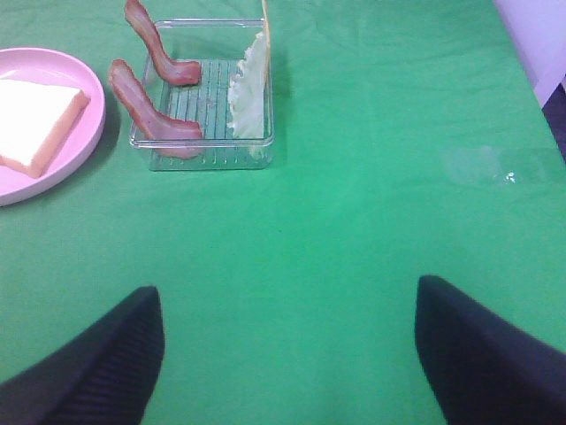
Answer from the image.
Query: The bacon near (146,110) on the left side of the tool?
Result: yes
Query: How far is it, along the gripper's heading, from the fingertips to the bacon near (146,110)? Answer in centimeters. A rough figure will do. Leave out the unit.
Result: 33
